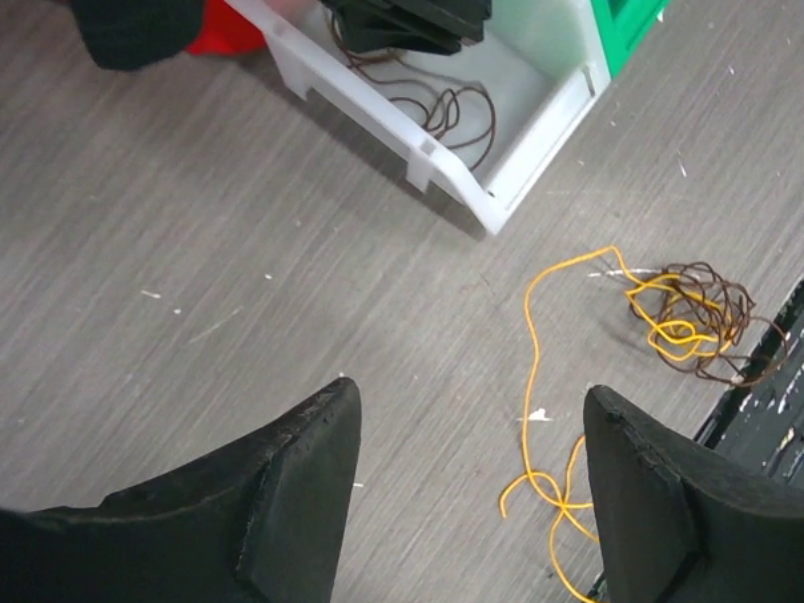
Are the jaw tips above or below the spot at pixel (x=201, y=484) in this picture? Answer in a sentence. The jaw tips appear above the spot at pixel (x=201, y=484) in the picture.
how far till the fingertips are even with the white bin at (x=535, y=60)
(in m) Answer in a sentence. In the gripper's forward direction, the gap from the tips to the white bin at (x=535, y=60) measures 0.271 metres.
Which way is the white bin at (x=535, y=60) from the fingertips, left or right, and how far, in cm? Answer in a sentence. The arm's lateral step to align the jaws with the white bin at (x=535, y=60) is 3.8 centimetres right.
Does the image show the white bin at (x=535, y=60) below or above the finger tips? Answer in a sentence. In the image, the white bin at (x=535, y=60) is above the finger tips.
